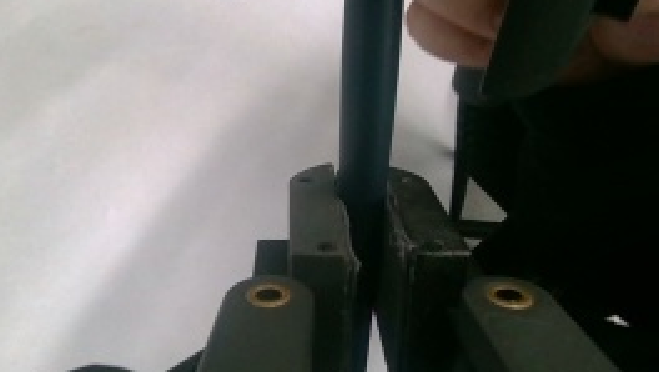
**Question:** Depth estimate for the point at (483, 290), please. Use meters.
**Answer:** About 0.075 m.

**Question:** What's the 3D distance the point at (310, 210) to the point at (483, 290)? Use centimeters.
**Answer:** The distance is about 3.1 cm.

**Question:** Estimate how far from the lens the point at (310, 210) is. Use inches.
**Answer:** Somewhere near 3.6 in.

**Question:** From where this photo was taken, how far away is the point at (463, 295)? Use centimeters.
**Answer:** Estimated at 7.5 cm.

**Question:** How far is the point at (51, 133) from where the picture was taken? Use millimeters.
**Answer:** 178 mm, roughly.

